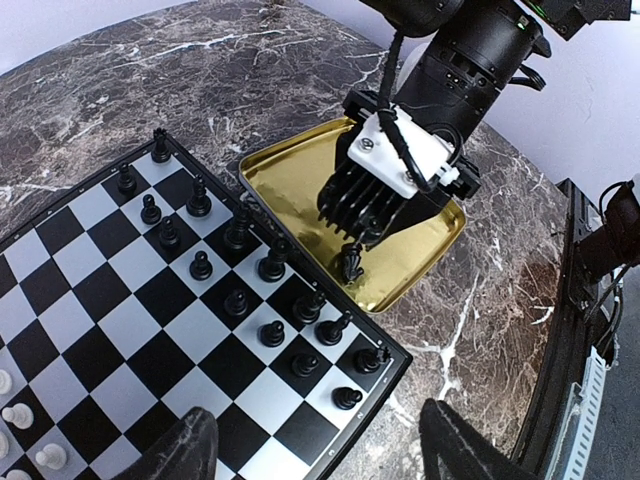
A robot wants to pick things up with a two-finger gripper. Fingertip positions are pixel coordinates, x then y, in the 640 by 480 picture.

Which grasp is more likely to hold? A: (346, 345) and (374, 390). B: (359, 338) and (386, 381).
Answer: B

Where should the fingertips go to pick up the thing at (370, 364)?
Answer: [[340, 371], [396, 351]]

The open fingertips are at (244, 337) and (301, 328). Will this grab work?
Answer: Yes

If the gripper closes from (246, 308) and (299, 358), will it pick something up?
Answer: No

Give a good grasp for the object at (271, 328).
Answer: [[248, 339], [298, 329]]

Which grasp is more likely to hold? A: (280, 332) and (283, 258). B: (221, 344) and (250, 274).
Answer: B

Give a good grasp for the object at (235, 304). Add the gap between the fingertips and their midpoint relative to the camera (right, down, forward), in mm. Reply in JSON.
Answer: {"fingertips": [[223, 329], [245, 286]], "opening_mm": 33, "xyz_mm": [-50, 42, 214]}

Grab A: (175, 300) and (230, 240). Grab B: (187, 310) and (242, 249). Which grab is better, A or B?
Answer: A

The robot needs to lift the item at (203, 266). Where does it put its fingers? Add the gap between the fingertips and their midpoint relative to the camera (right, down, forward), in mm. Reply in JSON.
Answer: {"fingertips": [[197, 290], [203, 248]], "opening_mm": 31, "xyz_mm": [-74, 18, 220]}

